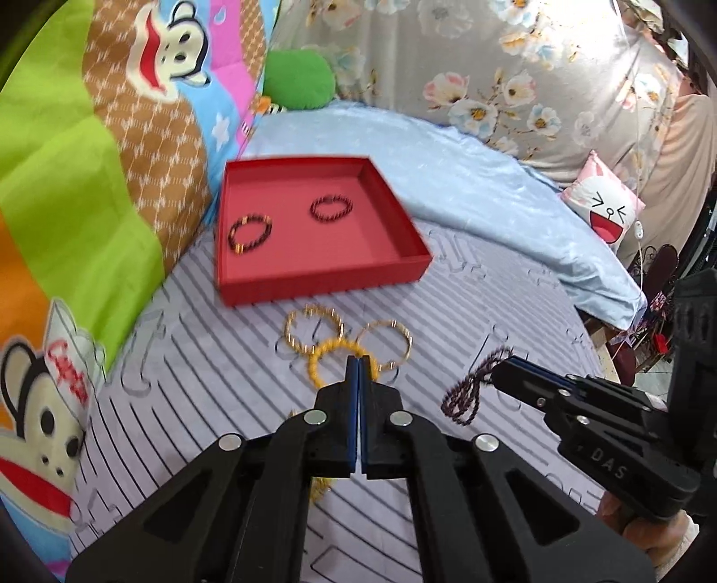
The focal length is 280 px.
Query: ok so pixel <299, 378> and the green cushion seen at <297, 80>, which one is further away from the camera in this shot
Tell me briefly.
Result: the green cushion seen at <297, 80>
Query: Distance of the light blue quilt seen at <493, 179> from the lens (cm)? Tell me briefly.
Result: 74.7 centimetres or so.
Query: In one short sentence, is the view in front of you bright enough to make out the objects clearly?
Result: Yes, the scene is well lit and the main objects are easy to make out.
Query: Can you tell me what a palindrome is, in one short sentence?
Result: A palindrome is a word or phrase that reads the same forwards and backwards, such as 'level'.
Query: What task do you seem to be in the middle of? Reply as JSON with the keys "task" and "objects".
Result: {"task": "apparently sorting bracelets into a box", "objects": ["bracelets", "red box"]}
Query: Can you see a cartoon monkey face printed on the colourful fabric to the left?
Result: Yes, you can.
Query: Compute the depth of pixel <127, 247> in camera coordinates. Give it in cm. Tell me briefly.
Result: Approximately 21.7 centimetres.
